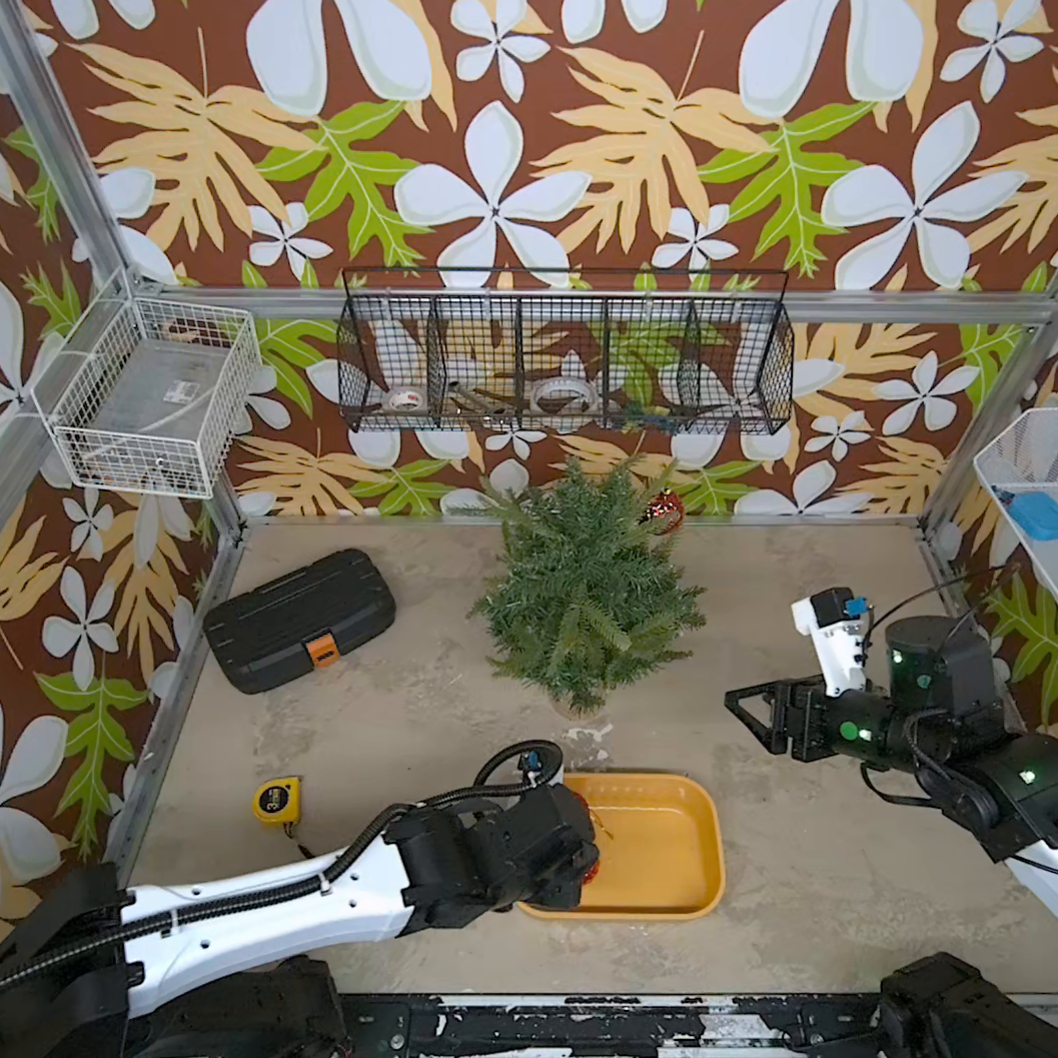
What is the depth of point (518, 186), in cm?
85.5
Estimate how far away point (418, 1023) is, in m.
0.766
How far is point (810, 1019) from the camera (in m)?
0.769
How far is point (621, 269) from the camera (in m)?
0.930
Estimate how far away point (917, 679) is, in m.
0.540
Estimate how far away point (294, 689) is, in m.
1.026
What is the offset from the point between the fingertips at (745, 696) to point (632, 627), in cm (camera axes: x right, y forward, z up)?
-10.0, 9.7, 6.4
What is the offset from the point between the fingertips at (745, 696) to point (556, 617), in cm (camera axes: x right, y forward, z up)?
-18.5, 4.9, 7.6
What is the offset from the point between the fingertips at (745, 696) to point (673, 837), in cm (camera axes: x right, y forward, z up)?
-4.2, 16.7, -19.4
